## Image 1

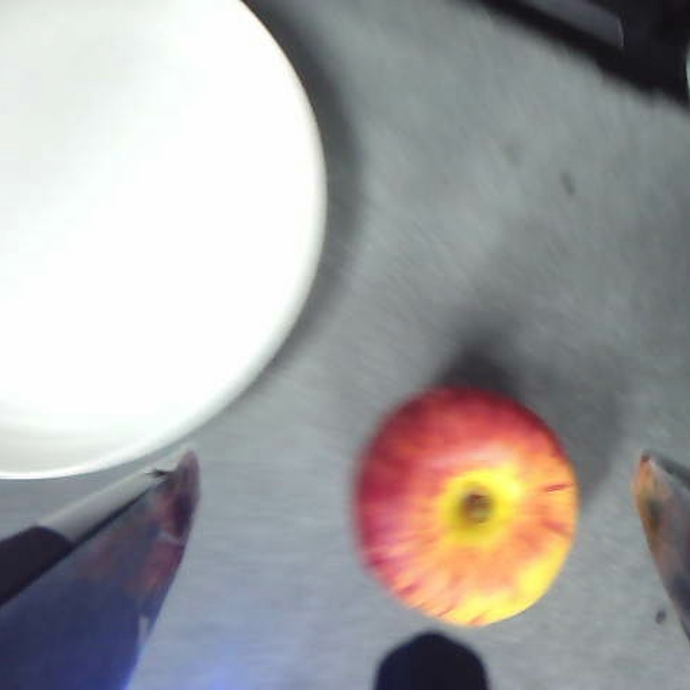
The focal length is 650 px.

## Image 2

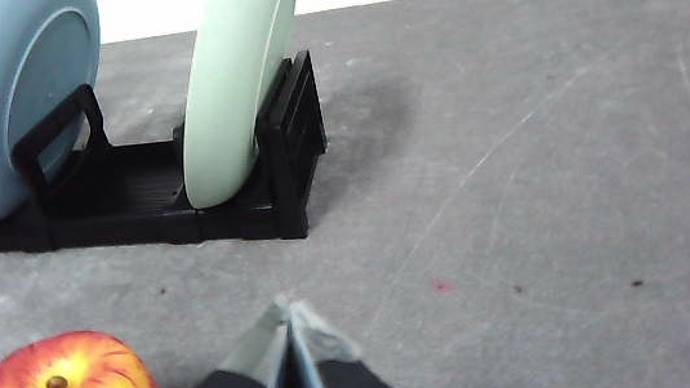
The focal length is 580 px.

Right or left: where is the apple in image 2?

left

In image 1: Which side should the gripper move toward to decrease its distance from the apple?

right

